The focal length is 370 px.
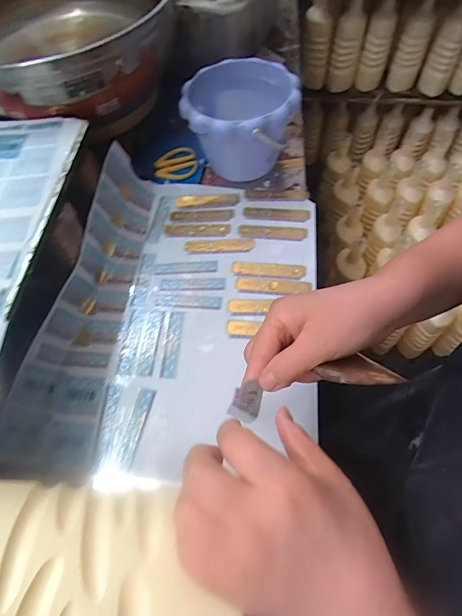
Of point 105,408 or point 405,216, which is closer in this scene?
point 105,408

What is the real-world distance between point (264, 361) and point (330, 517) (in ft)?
0.38

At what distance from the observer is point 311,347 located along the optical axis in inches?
10.57

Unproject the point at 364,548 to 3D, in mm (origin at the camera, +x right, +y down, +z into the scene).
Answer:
(72, 131, 203)

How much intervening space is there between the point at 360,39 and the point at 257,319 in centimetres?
98.3

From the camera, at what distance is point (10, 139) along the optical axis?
0.44 meters

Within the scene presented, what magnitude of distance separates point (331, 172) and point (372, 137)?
25.6cm

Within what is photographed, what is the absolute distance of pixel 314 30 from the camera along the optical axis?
1025 millimetres

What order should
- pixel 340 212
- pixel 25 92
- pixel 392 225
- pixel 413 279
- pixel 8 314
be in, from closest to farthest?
pixel 413 279 → pixel 8 314 → pixel 25 92 → pixel 392 225 → pixel 340 212

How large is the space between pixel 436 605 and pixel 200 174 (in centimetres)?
52.7

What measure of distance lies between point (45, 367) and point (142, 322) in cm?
11.8

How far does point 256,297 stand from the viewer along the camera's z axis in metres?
0.46

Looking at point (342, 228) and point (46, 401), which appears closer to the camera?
point (46, 401)

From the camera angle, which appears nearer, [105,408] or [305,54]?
[105,408]

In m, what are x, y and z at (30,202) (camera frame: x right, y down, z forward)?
(-0.208, -0.109, 0.386)

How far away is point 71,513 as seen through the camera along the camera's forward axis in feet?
0.77

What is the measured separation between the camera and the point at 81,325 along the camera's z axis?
452mm

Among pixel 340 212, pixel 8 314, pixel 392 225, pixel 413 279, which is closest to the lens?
pixel 413 279

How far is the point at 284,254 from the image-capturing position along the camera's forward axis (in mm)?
492

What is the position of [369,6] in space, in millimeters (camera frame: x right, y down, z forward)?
(344, -748, 928)

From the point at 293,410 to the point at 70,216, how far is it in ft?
1.05

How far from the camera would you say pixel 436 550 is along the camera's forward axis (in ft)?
0.75

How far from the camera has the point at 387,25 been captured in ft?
3.22
